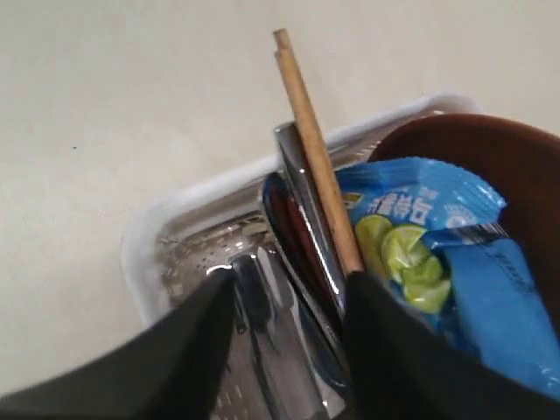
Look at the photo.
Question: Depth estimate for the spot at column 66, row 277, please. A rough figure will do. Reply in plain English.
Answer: About 21 cm.

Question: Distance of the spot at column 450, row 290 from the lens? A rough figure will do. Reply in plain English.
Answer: Close to 14 cm.

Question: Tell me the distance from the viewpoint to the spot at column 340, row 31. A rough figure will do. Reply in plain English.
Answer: It's roughly 26 cm from the lens.

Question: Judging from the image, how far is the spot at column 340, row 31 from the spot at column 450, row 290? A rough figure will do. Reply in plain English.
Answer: About 17 cm apart.

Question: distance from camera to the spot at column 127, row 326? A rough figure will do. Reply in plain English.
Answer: That's 21 cm.

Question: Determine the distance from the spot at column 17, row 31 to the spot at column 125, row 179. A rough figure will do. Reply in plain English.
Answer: Best guess: 9 cm.

